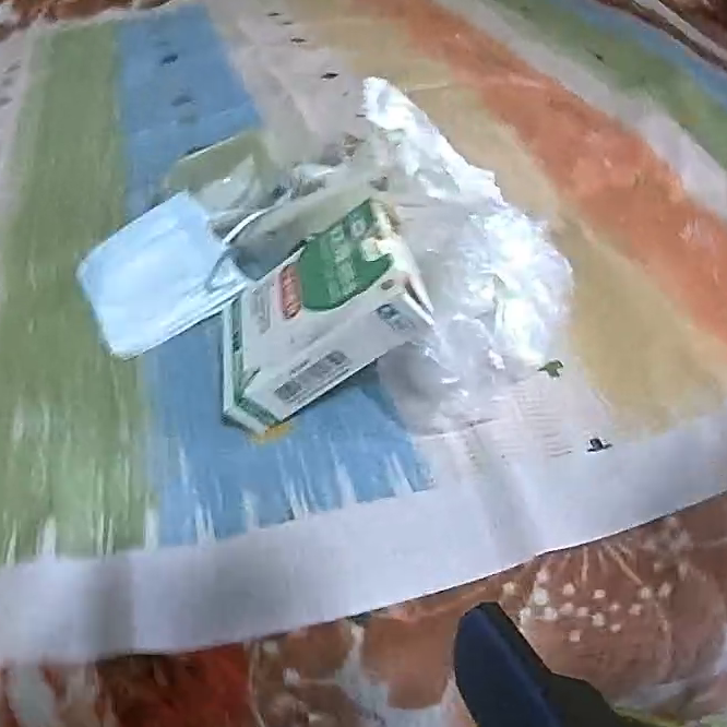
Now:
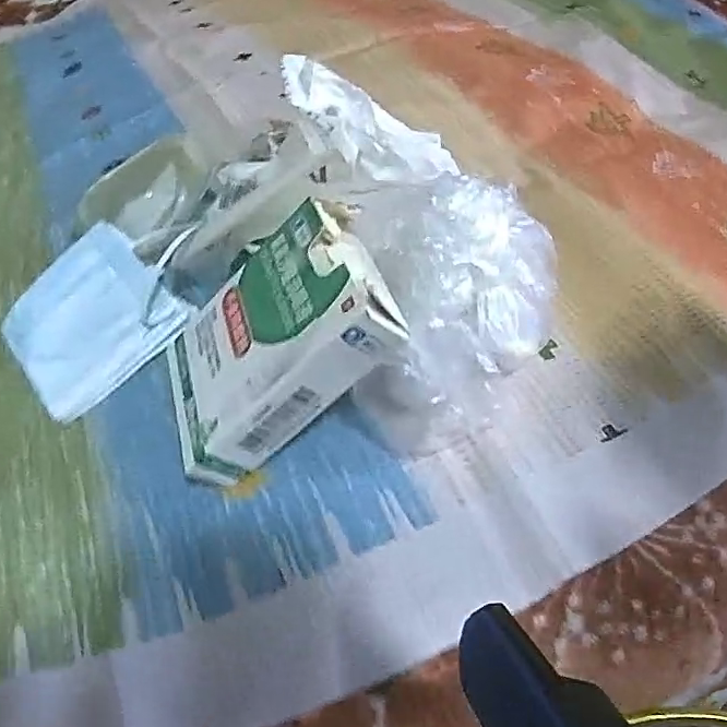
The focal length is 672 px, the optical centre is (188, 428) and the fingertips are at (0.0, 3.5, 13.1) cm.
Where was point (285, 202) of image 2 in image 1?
[347, 202]
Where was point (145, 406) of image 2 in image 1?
[196, 353]
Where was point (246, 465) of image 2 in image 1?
[276, 413]
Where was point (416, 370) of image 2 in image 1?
[435, 354]
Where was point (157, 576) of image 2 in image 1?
[181, 496]
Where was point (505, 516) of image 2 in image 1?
[494, 496]
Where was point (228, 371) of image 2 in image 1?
[275, 330]
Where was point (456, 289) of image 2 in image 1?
[480, 293]
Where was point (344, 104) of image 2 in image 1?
[412, 127]
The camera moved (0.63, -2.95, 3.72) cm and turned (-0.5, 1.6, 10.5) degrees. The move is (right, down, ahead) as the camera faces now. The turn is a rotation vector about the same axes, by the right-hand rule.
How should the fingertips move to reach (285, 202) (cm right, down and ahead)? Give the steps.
In image 1: (347, 202)
Lens distortion: too large to triangulate
Estimated depth ≈ 30.2 cm
Right of the camera ≈ 4.6 cm
Down from the camera ≈ -10.7 cm
From the fingertips = (right, down, depth) − fingertips = (4.6, -10.7, 30.2) − (0.0, 3.5, 13.1) = (4.6, -14.2, 17.1) cm
Between the fingers? no
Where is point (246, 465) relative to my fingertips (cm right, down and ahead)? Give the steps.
In image 1: (276, 413)
Lens distortion: small
Without the rotation = (276, 413) rotated by (0.5, -1.6, -10.5) degrees = (252, 393)
Shift in y = 393 − 465 = -72 px
Pixels from centre = 393 − 428 = -35 px
Depth = (focal length × move down − pixels from centre × move ahead) / shift = (672 × (-2.95) − (-35) × 3.72) / (-72) = (-1982.4 − (-130.2)) / (-72) = -1852.2 / (-72) = 25.7 cm
Right of the camera = (x − centre x) × depth / focal length = (246 − 188) × 25.7 / 672 = 2.2 cm
Down from the camera = (y − centre y) × depth / focal length = (465 − 428) × 25.7 / 672 = 1.4 cm
From the fingertips = (right, down, depth) − fingertips = (2.2, 1.4, 25.7) − (0.0, 3.5, 13.1) = (2.2, -2.1, 12.6) cm
Between the fingers? no
